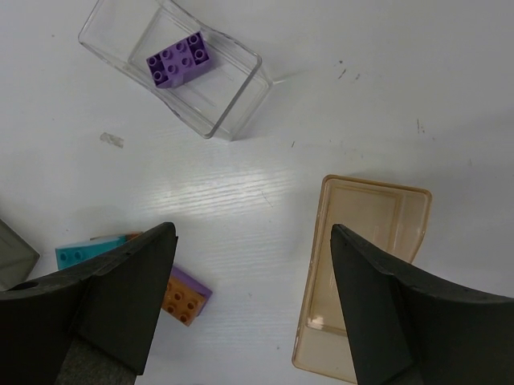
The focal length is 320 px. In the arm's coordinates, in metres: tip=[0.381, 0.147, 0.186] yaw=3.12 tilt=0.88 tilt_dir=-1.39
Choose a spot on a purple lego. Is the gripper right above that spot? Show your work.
Purple lego: at (185, 60)
Going straight down, the gripper lands at: (300, 206)
Error right in the image ≈ -0.108 m
Error up in the image ≈ 0.144 m
Image right, in the arm's axes = (cos(yaw), sin(yaw)) = (cos(3.12), sin(3.12)) = (-1.000, 0.022)
Image up, in the arm's axes = (-sin(yaw), cos(yaw)) = (-0.022, -1.000)
Move = error right × image right + error up × image up = -0.108 × (-1.000, 0.022) + 0.144 × (-0.022, -1.000) = (0.105, -0.146) m
Goal = tip + move = (0.381, 0.147) + (0.105, -0.146) = (0.486, 0.001) m
Distance to move = √(0.105² + (-0.146)²) = 0.180 m
Lined up (within 0.02 m)? 0.180 ≥ 0.02, so no
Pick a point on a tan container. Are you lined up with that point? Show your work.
Tan container: at (388, 214)
Going straight down, the gripper lands at: (300, 206)
Error right in the image ≈ 0.083 m
Error up in the image ≈ -0.006 m
Image right, in the arm's axes = (cos(yaw), sin(yaw)) = (cos(3.12), sin(3.12)) = (-1.000, 0.022)
Image up, in the arm's axes = (-sin(yaw), cos(yaw)) = (-0.022, -1.000)
Move = error right × image right + error up × image up = 0.083 × (-1.000, 0.022) + (-0.006) × (-0.022, -1.000) = (-0.083, 0.008) m
Goal = tip + move = (0.381, 0.147) + (-0.083, 0.008) = (0.298, 0.155) m
Distance to move = √((-0.083)² + 0.008²) = 0.083 m
Lined up (within 0.02 m)? 0.083 ≥ 0.02, so no
